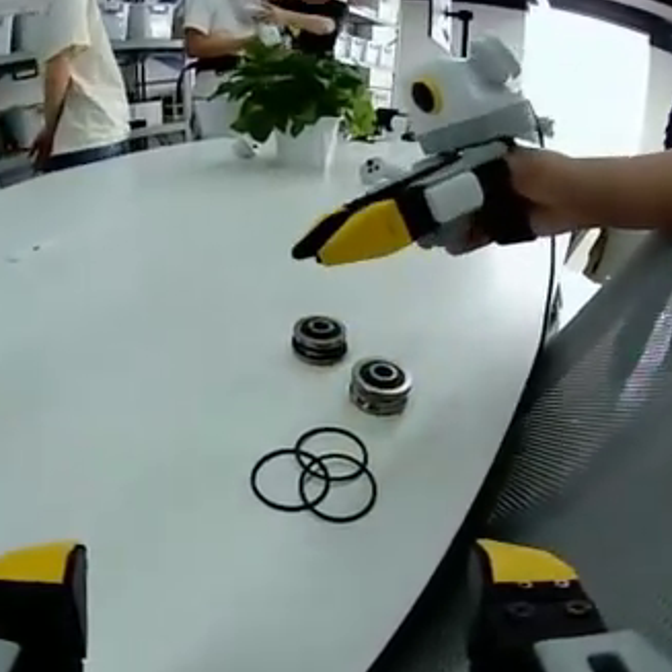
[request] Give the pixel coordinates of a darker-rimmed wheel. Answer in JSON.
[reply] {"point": [319, 340]}
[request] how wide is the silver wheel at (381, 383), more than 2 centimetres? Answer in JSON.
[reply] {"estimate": true}
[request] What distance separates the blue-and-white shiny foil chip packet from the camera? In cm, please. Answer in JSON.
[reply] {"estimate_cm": null}
